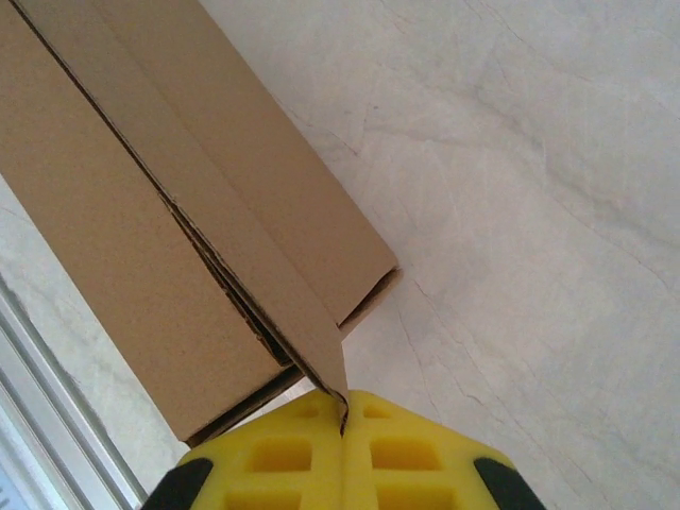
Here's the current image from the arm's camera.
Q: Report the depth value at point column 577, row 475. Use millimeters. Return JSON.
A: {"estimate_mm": 255}
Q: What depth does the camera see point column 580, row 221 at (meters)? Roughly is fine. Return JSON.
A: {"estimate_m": 0.25}
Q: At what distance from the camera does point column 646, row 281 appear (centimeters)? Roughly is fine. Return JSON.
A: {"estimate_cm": 24}
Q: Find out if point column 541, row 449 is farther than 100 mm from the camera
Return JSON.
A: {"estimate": true}
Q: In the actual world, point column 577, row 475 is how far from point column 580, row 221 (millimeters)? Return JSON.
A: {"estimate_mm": 156}
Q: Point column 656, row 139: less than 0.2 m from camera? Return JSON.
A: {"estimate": false}
